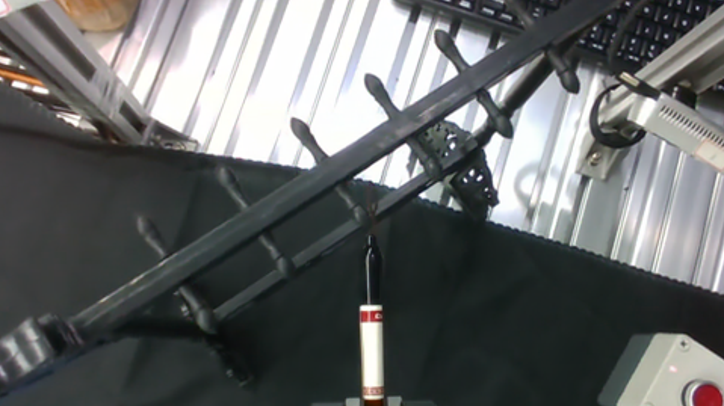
Prompt: Seen from the camera, which is farther off, pixel 77,248 or pixel 585,26?
Response: pixel 77,248

Prompt: Say whether pixel 109,245 sits closer to the lens than pixel 703,65 does. Reply YES or NO.
Response: NO

Prompt: Estimate the distance between the camera and pixel 14,159. Measure in inches. Just the number.
Response: 23.7

